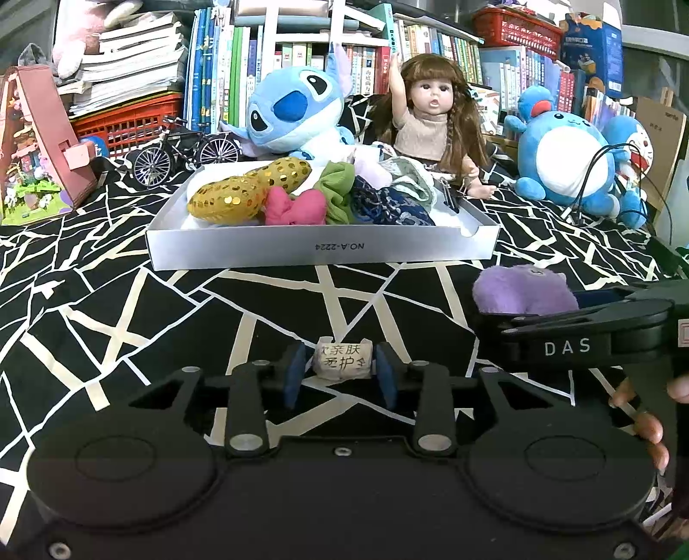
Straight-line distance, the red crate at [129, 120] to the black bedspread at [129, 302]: 39 centimetres.
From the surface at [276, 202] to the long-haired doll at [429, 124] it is 33 centimetres.
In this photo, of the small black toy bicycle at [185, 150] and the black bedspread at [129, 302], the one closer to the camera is the black bedspread.
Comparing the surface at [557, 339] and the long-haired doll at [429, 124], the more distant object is the long-haired doll at [429, 124].
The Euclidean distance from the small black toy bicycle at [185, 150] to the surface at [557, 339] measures 52 centimetres.
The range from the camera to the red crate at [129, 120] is 40 centimetres.
